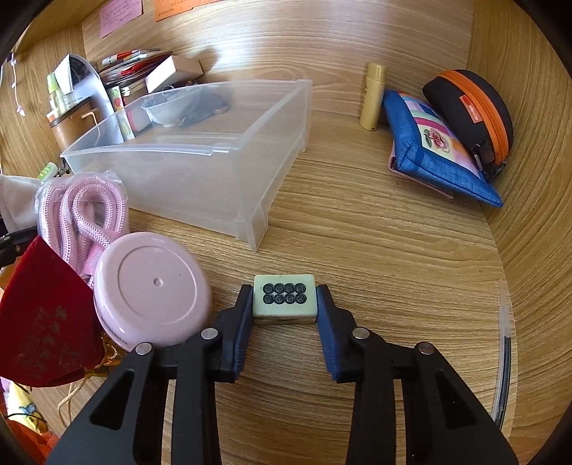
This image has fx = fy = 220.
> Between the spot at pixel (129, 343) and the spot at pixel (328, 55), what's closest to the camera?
The spot at pixel (129, 343)
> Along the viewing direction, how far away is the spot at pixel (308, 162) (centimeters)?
21.8 cm
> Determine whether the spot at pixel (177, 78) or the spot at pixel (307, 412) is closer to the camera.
The spot at pixel (307, 412)
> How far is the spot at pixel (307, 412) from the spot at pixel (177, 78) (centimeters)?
42.2 cm
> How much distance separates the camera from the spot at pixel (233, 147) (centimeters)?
9.2 cm
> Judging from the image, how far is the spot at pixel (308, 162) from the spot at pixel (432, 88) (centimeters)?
19.5 cm
